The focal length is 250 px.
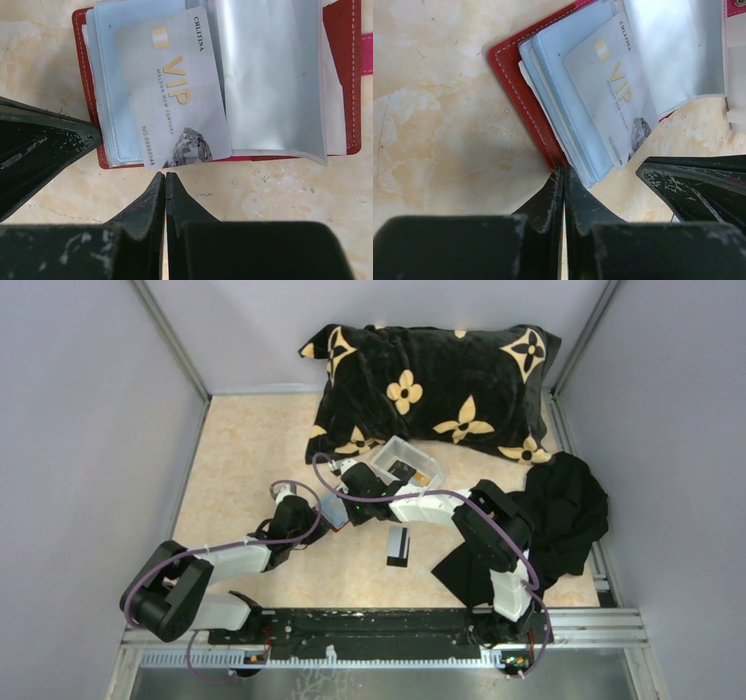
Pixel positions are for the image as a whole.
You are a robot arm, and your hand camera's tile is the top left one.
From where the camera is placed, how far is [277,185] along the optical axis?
0.16 metres

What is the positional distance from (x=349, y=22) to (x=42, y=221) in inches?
9.48

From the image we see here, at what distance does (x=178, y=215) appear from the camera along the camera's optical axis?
0.08 metres

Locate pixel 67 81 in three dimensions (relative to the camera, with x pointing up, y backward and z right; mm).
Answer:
(40, -168, -82)

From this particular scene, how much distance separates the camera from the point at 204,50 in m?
0.14

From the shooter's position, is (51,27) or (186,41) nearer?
(186,41)

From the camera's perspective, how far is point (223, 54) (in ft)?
0.45

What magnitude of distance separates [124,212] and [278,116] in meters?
0.09

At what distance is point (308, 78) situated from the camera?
119 millimetres

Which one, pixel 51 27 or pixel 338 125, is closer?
pixel 338 125

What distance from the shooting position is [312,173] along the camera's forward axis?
0.15 meters

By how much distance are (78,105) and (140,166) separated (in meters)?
0.06

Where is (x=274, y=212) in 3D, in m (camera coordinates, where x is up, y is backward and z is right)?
(-0.046, -0.163, 0.056)

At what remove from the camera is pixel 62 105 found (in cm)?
17.2

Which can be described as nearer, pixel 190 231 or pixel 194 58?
pixel 190 231

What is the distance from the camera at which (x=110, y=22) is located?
0.14 m

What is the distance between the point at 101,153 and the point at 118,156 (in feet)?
0.06
